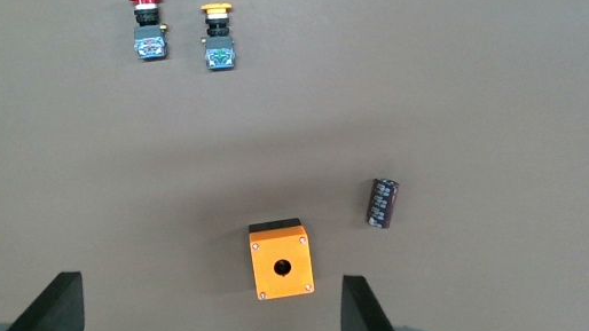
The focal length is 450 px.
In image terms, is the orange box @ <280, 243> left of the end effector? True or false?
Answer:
false
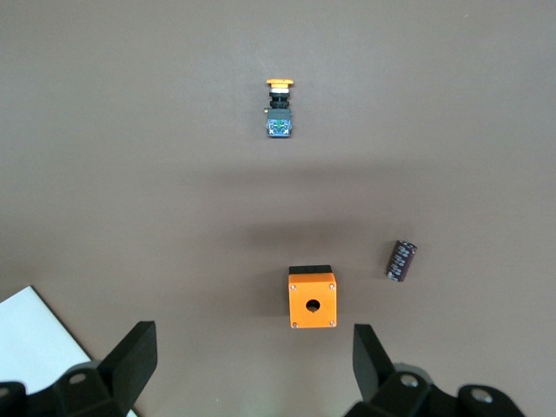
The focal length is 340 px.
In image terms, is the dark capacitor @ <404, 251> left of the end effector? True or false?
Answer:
false
